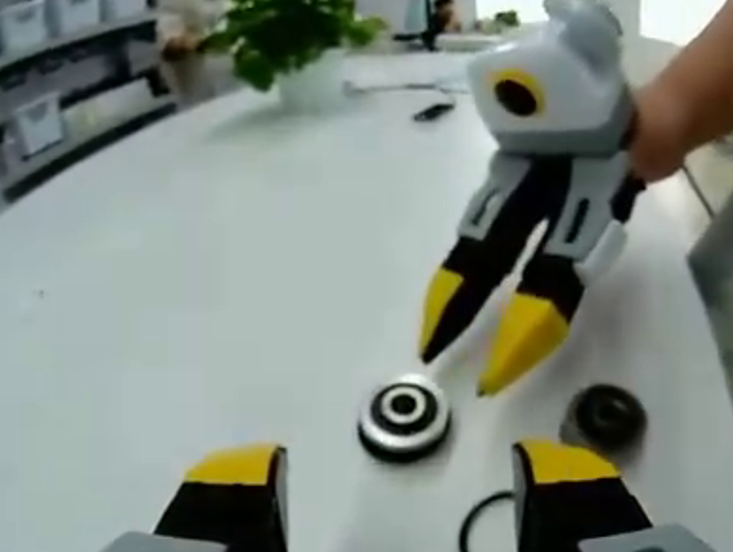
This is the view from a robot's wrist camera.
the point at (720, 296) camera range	22.8 cm
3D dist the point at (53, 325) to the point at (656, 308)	48.7 cm
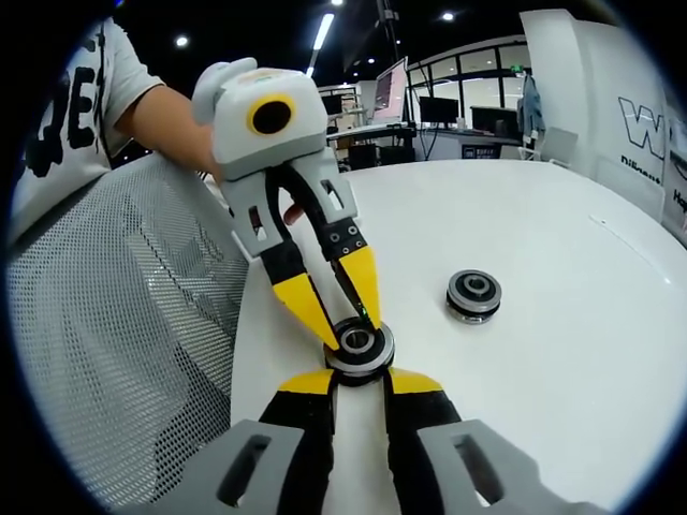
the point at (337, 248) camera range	13.2 cm
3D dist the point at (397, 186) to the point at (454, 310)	33.1 cm
